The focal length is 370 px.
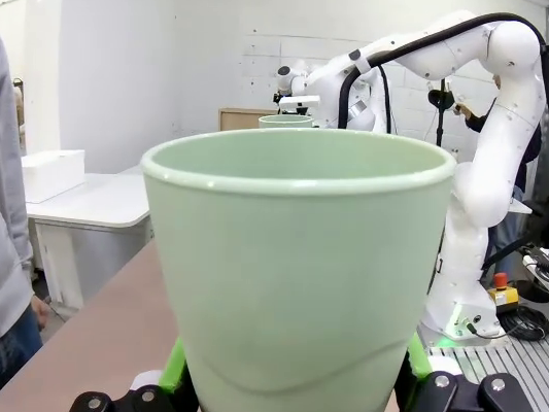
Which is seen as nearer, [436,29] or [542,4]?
[436,29]

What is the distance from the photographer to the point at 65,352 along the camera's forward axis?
48.6 cm

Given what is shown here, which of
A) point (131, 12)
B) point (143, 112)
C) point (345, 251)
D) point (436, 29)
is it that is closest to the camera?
point (345, 251)

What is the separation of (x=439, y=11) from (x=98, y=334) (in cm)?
402.6

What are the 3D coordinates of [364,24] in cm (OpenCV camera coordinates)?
(89.3, -179.2, 332.7)

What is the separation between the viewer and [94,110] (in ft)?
7.025

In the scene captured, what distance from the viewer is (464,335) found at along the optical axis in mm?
778

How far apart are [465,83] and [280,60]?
1.848m

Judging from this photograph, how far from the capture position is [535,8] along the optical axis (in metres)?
3.143

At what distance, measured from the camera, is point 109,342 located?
0.529 m

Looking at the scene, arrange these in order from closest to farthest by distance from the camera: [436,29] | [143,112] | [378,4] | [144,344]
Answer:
1. [144,344]
2. [436,29]
3. [143,112]
4. [378,4]

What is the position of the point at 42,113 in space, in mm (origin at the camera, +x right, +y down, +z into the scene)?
(-1307, -537, 1797)

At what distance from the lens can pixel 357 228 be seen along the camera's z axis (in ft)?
0.203

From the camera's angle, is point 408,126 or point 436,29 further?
point 408,126

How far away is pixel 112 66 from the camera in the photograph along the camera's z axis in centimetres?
227.3

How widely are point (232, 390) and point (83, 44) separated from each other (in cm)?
237.2

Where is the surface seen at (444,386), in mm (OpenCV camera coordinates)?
(47, 48, 86)

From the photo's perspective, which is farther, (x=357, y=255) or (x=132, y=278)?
(x=132, y=278)

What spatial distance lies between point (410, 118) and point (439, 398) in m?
3.598

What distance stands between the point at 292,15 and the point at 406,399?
3.740 m

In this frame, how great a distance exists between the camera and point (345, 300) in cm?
6.8

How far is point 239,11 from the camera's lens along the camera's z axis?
3295 mm

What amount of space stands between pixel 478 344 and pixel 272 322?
0.901m
